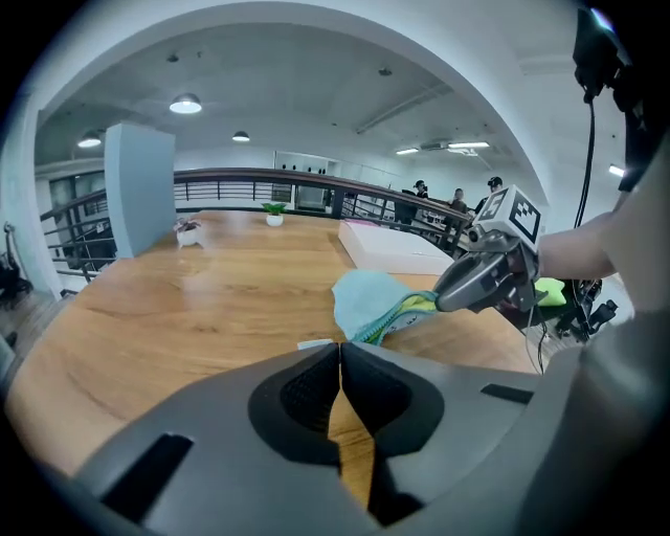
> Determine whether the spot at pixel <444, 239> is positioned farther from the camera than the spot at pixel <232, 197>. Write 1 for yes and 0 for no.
0
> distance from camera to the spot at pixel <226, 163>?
432.4 centimeters.
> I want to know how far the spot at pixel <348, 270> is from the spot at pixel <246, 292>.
22.3 centimeters.
